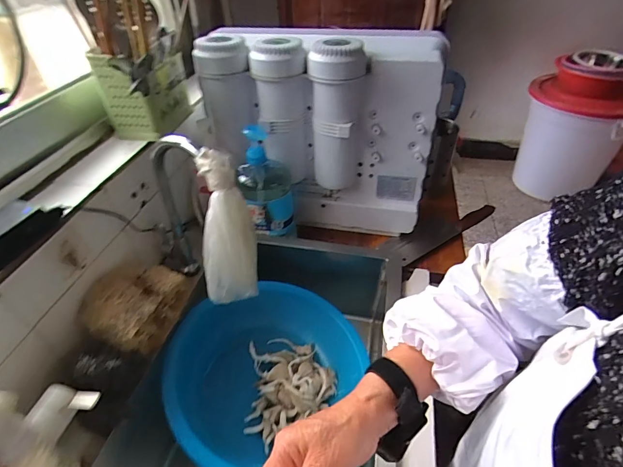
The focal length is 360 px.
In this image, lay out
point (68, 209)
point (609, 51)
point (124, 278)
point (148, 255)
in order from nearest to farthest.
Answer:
point (68, 209) < point (124, 278) < point (148, 255) < point (609, 51)

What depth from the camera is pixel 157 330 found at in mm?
565

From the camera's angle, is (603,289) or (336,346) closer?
(603,289)

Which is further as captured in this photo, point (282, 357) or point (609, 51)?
point (609, 51)

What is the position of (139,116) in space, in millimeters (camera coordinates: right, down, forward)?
(-295, -201, 625)

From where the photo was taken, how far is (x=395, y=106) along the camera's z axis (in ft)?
2.185

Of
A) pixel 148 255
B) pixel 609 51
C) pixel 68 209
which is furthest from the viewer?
pixel 609 51

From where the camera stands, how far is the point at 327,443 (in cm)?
30.0

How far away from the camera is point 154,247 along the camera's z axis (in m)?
0.661

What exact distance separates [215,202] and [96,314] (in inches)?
8.99

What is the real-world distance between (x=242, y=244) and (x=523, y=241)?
0.356 meters

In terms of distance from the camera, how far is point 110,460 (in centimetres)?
64.9

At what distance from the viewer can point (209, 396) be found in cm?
63.7

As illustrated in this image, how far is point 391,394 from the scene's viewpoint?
32.6cm

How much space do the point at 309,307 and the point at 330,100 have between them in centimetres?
39.4

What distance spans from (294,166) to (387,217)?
0.744 ft

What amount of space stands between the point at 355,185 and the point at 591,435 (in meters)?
0.613

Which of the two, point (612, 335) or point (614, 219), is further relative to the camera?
point (614, 219)

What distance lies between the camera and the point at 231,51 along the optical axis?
25.16 inches

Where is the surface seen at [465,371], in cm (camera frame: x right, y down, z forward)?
(13.6, 12.2, 32.2)

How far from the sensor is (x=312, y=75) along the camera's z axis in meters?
0.620

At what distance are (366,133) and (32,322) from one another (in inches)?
23.39

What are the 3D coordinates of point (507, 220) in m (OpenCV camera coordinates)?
(1.018, -0.069, 1.894)
